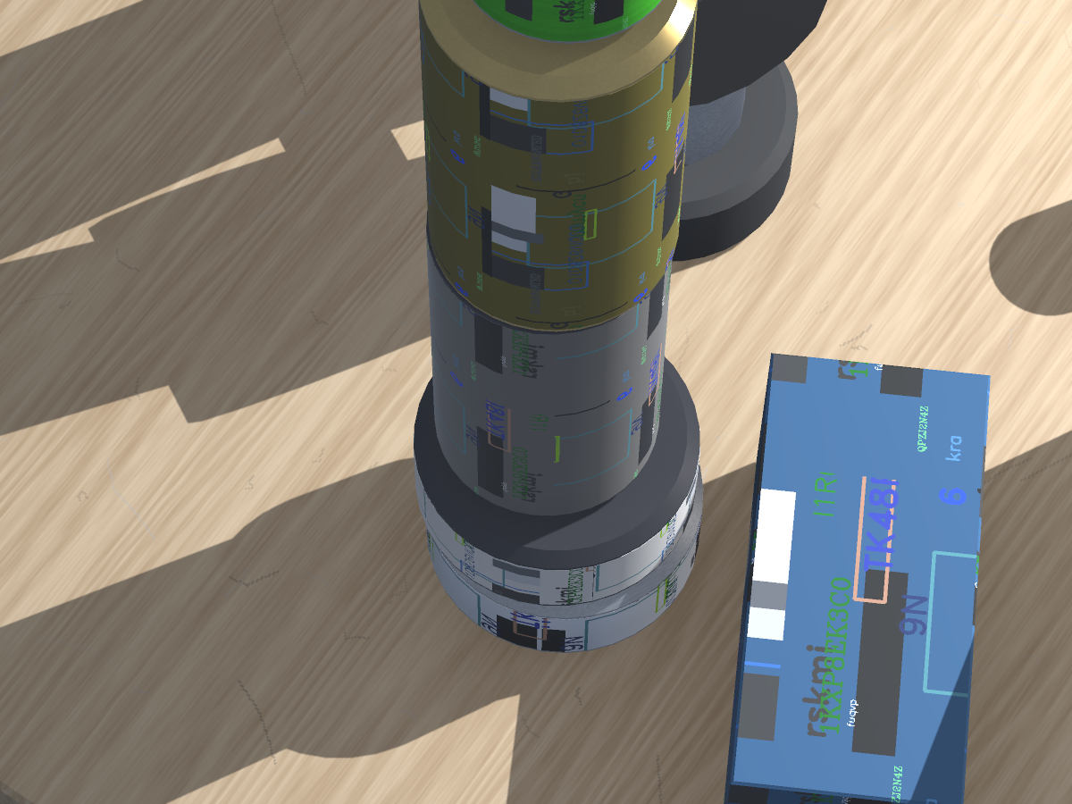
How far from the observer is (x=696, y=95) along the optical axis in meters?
1.074

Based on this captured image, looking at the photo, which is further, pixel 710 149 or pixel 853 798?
pixel 710 149

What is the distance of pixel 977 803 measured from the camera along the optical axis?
3.527 ft

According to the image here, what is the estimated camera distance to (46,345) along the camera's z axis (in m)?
1.144

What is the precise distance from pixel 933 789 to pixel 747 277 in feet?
0.727

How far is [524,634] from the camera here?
1.084 metres

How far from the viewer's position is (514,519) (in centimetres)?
103.9

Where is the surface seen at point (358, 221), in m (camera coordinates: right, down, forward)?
(-0.058, -0.059, 1.165)

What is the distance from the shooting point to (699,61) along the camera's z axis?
105.7cm

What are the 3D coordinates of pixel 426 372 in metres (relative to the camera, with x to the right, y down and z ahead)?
(-0.035, -0.010, 1.140)

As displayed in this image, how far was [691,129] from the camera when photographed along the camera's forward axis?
1116 millimetres

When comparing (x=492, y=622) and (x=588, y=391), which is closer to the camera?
(x=588, y=391)

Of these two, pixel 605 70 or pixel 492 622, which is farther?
pixel 492 622

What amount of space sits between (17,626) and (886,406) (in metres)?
0.276

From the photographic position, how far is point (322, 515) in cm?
111.7

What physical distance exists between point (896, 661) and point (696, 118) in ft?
0.641

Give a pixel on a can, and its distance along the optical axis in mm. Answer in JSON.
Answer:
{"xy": [554, 162], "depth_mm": 848}

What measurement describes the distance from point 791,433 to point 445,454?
10.2cm
